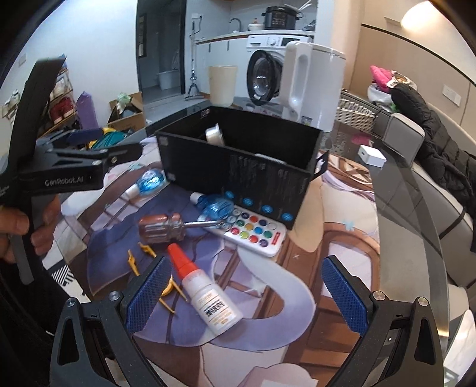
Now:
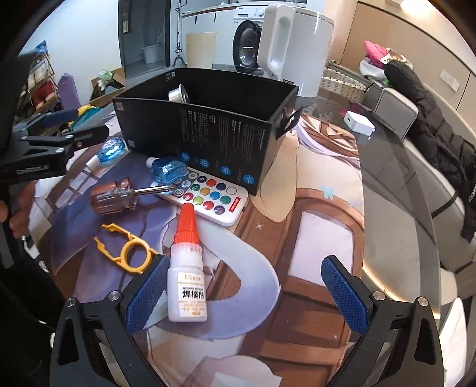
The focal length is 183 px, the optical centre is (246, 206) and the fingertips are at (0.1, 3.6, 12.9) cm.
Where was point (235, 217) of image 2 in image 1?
[276, 249]
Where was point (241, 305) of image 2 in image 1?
[283, 321]
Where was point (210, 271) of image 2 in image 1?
[258, 294]
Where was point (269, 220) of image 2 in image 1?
[304, 251]
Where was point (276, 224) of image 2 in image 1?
[309, 253]
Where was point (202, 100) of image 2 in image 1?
[236, 139]
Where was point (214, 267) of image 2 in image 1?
[261, 290]
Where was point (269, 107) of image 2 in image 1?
[301, 154]
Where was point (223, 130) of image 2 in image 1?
[270, 176]
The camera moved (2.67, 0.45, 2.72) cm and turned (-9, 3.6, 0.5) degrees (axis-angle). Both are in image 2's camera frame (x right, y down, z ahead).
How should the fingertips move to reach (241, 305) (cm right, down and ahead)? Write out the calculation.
In image 1: (283, 321)
Lens distortion: too large to triangulate
Depth ≈ 11.0 cm
Right of the camera ≈ -0.4 cm
Down from the camera ≈ 6.6 cm
Offset = (right, down, depth) − fingertips = (-0.4, 6.6, 11.0) − (0.1, 3.6, 12.9) = (-0.5, 3.0, -1.9) cm
Between the fingers? no
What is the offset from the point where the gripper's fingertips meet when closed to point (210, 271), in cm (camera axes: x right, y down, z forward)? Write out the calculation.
In image 1: (258, 294)
Lens distortion: small
Without the rotation = (258, 294) rotated by (9, -3.6, -0.5) degrees = (247, 261)
Parallax in x = 247 − 210 = 37 px
Pixels from centre = 247 − 246 = 1 px
Depth = (focal length × move right − pixels from centre × move ahead) ÷ parallax = (183 × 2.67 − 1 × 2.72) ÷ 37 = (488.61 − 2.72) ÷ 37 = 485.89 ÷ 37 = 13.1 cm
Right of the camera ≈ -2.7 cm
Down from the camera ≈ 4.9 cm
Offset = (right, down, depth) − fingertips = (-2.7, 4.9, 13.1) − (0.1, 3.6, 12.9) = (-2.8, 1.3, 0.2) cm
Between the fingers? maybe
